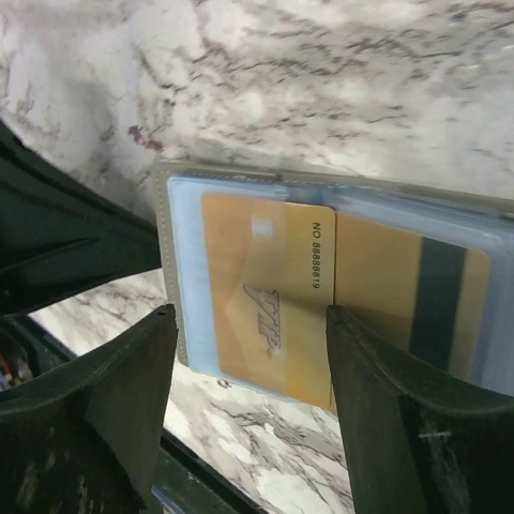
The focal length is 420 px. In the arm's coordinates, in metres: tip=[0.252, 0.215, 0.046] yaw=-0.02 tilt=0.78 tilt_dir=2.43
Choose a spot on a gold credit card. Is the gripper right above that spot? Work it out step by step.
Gold credit card: at (269, 248)
Spot straight below the gripper: (276, 297)
Error right in the picture ≈ -0.003 m
Error up in the picture ≈ 0.020 m
Picture right, in the arm's axes = (cos(yaw), sin(yaw)) = (cos(-0.02), sin(-0.02)) = (1.000, -0.020)
Picture up, in the arm's axes = (-sin(yaw), cos(yaw)) = (0.020, 1.000)
Move = error right · picture right + error up · picture up = -0.003 · (1.000, -0.020) + 0.020 · (0.020, 1.000) = (-0.003, 0.020) m
Goal = tip + move = (0.252, 0.215) + (-0.003, 0.020) = (0.249, 0.235) m
Length of the move = √((-0.003)² + 0.020²) = 0.02022 m
Lined up (within 0.02 m)? 0.02022 ≥ 0.02, so no
